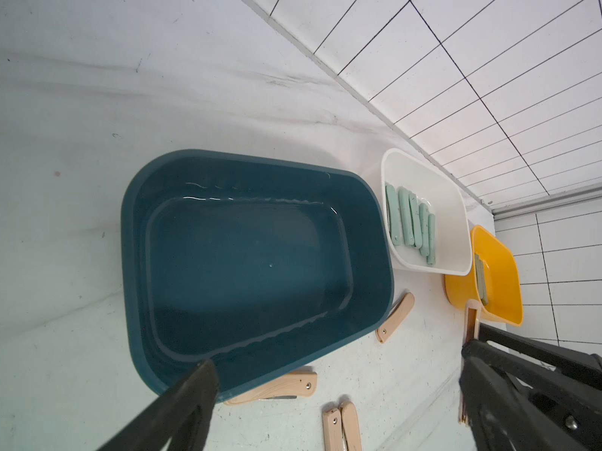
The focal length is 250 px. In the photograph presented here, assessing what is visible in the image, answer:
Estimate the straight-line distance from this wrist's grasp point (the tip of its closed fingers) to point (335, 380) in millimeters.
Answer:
235

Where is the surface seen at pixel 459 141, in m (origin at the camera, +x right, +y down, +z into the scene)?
(0.355, -0.175, 0.525)

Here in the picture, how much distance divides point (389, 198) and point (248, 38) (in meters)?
0.286

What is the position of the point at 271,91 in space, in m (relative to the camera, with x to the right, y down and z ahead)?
(-0.034, -0.158, 0.328)

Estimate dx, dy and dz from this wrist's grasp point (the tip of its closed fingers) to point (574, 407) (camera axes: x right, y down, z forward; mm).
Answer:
(147, 49, 34)

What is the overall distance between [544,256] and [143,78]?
0.939 meters

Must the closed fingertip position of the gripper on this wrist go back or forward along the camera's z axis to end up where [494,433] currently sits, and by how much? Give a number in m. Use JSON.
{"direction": "back", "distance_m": 0.027}

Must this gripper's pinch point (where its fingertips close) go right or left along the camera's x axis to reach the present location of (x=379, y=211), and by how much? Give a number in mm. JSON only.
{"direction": "right", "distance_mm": 84}

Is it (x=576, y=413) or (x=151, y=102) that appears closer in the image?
(x=576, y=413)

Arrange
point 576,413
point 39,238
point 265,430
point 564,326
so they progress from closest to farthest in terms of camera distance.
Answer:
1. point 576,413
2. point 39,238
3. point 265,430
4. point 564,326

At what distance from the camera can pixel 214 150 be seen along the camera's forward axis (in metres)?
0.271

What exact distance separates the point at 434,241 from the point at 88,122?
1.616 feet

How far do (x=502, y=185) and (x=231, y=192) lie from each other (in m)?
0.730

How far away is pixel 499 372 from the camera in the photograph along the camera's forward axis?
0.159m

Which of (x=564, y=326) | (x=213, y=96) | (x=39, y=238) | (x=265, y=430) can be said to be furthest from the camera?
(x=564, y=326)

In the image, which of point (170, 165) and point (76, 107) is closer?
point (170, 165)

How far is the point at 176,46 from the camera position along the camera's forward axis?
0.894 feet

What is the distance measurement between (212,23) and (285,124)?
0.408 ft

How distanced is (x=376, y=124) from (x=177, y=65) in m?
0.310

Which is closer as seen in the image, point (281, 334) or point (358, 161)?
point (281, 334)

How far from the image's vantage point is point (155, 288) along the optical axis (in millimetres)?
216

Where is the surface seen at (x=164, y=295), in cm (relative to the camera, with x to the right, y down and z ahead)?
(-10.7, 5.3, 21.9)

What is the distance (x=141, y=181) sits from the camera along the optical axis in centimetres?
17.0

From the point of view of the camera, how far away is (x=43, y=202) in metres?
0.198

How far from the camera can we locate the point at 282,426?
0.828 ft

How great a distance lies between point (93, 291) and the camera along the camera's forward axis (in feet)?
0.662

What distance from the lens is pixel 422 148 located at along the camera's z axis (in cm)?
56.5
